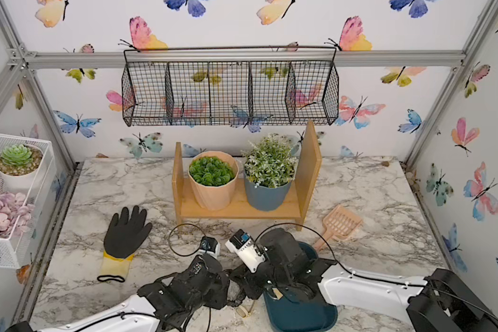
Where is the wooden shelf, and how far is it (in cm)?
(312, 148), 85.6 cm
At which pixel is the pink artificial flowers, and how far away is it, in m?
(6, 213), 0.639 m
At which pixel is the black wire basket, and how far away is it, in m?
(302, 86), 0.996 m
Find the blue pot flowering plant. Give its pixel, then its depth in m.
(269, 165), 0.902 m
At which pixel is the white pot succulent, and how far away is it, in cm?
(17, 166), 72.7 cm
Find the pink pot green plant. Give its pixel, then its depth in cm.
(213, 175), 93.0 cm
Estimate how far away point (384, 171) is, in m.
1.21
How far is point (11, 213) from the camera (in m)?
0.65
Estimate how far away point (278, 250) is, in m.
0.70
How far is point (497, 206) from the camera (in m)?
0.87
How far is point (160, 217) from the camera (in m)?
1.09
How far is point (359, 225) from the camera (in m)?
1.05
